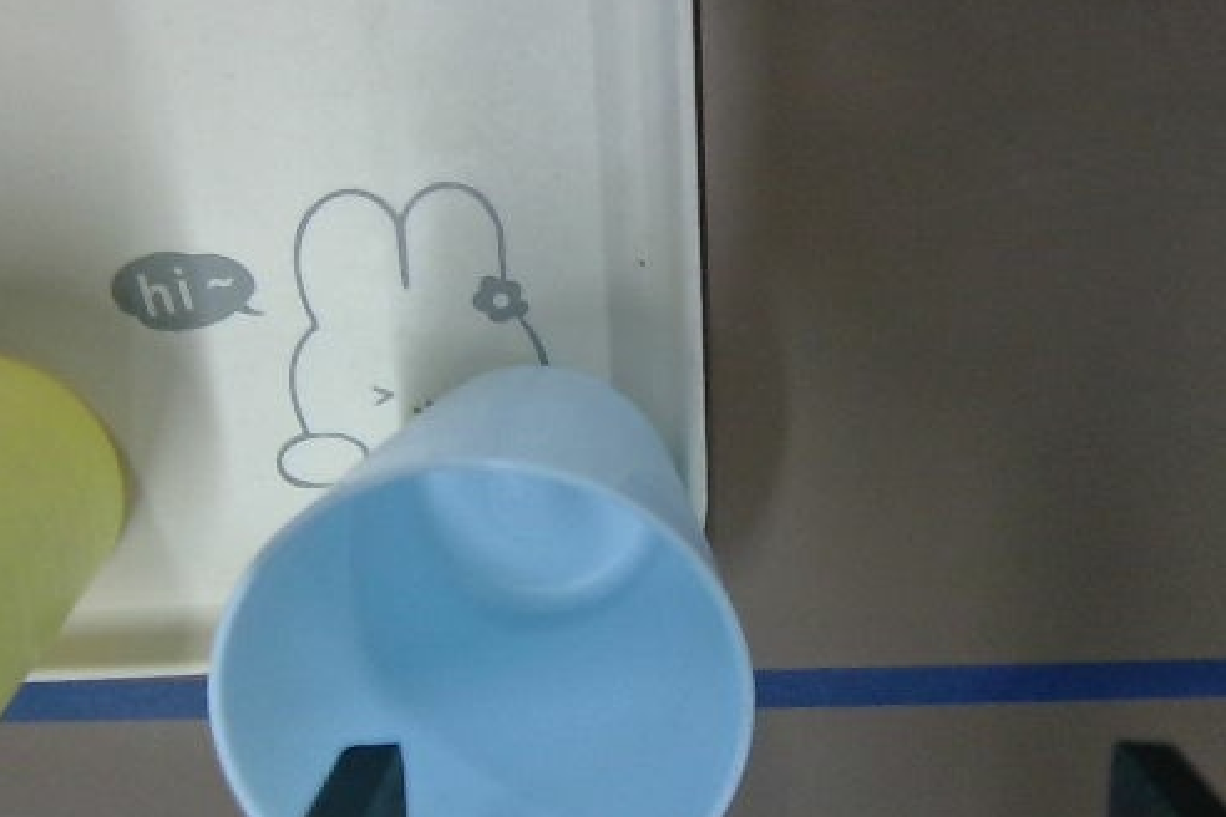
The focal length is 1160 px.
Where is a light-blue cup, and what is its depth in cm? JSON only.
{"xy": [499, 604], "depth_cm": 24.4}
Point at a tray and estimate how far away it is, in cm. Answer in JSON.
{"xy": [287, 61], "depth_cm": 22.0}
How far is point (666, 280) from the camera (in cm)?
23.3
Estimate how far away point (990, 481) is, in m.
0.25
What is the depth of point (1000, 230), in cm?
23.4
